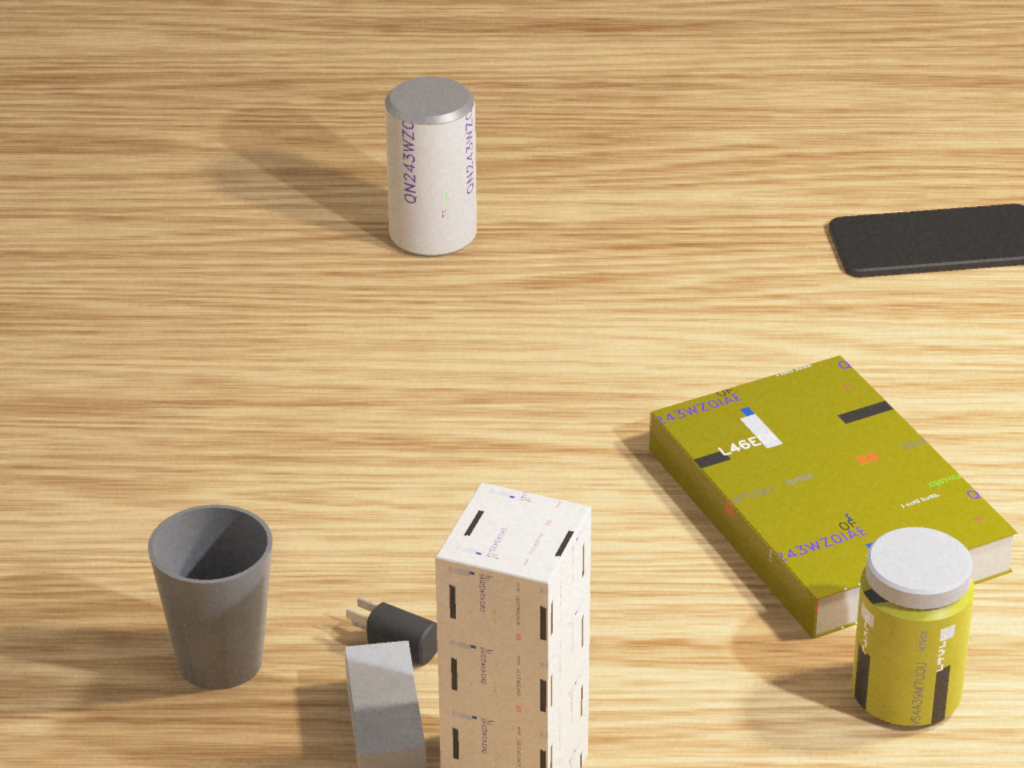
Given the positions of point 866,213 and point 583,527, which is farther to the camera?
point 866,213

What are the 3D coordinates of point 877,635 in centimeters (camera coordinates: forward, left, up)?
(171.9, -21.7, -14.9)

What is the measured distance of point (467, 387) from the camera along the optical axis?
6.693 ft

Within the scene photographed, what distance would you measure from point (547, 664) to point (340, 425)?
0.441m

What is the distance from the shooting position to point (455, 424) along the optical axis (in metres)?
2.005

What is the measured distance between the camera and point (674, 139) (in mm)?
2310

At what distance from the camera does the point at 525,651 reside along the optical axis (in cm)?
160.6

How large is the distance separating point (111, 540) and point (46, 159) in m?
0.489

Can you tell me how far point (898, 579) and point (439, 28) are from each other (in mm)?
913

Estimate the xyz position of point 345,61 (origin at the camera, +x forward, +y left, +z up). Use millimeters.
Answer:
(2414, 139, 268)

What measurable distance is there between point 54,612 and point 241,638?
15.2 cm

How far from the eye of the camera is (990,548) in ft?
6.081

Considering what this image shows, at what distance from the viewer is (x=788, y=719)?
5.778ft

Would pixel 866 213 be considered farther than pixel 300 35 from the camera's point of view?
No

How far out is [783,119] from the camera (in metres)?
2.334

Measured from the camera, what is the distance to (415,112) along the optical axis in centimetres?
210.8

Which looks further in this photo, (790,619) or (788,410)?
(788,410)
